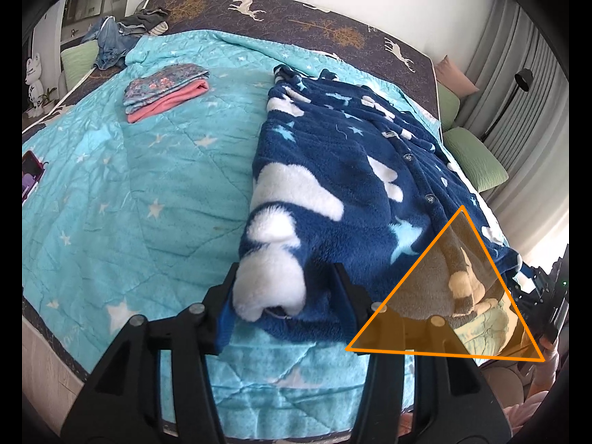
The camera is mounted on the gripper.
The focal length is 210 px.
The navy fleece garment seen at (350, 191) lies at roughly 160 millimeters from the camera.
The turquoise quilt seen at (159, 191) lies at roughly 161 millimeters from the camera.
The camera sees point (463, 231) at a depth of 186 millimeters.
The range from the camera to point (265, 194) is 124 millimeters.
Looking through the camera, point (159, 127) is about 255 millimeters away.
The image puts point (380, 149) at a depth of 248 millimeters.
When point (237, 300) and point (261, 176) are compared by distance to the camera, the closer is point (237, 300).
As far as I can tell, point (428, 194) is 208 millimeters from the camera.
